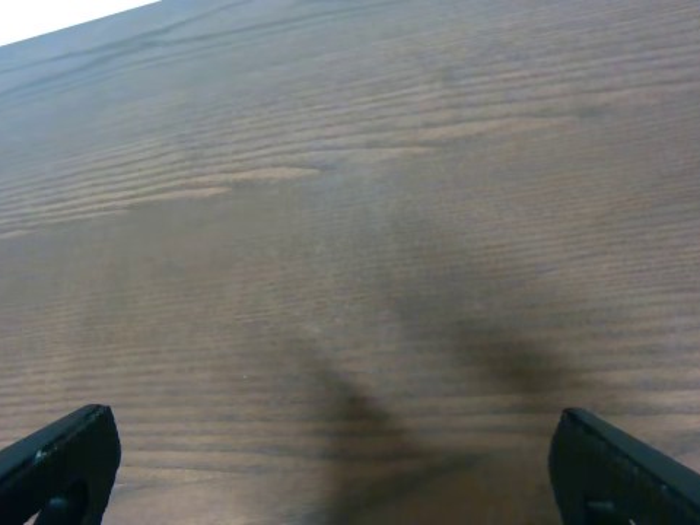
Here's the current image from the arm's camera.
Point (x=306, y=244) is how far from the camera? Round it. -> About 27 cm.
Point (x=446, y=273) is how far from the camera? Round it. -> About 24 cm.
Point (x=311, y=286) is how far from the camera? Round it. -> About 25 cm.
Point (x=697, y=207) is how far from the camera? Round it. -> About 23 cm.
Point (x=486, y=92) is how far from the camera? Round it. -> About 32 cm.
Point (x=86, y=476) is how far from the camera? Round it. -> About 8 cm.
